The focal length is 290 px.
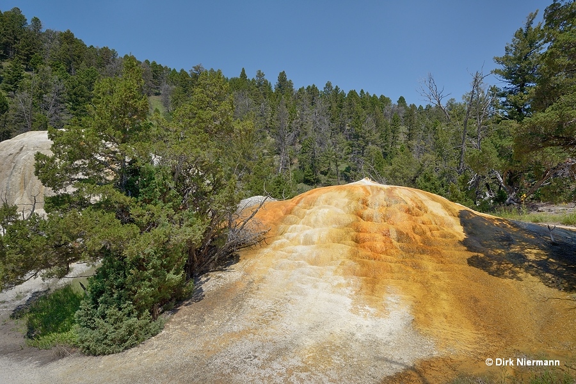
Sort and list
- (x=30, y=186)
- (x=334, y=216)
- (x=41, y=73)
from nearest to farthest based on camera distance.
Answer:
(x=334, y=216)
(x=30, y=186)
(x=41, y=73)

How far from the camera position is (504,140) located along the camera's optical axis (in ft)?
49.9

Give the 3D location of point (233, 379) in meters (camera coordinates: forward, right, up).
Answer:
(5.96, -1.12, -3.87)

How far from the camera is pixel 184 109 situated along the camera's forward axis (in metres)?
11.2

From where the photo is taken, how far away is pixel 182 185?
1042 centimetres

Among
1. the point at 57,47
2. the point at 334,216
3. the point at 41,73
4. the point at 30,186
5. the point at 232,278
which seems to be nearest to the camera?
the point at 232,278

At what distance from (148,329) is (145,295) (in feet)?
3.10

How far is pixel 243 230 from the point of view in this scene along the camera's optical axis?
43.1ft

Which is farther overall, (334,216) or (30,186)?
(30,186)

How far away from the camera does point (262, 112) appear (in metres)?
58.9

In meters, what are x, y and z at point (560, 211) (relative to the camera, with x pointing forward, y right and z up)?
(15.22, 14.40, -1.03)

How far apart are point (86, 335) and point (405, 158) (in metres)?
27.0

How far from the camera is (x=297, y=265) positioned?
11352 mm

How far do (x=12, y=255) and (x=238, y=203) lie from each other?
21.2ft

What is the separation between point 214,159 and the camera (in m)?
10.7

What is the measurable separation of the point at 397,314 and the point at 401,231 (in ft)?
15.2

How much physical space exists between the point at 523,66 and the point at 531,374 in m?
21.2

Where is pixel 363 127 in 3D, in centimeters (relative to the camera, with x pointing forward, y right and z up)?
(4888, 1288, 1103)

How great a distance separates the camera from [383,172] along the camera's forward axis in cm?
3381

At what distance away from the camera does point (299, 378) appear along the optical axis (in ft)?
19.3

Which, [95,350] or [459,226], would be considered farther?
[459,226]

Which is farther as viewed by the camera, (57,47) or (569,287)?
(57,47)

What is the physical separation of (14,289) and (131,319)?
12563mm
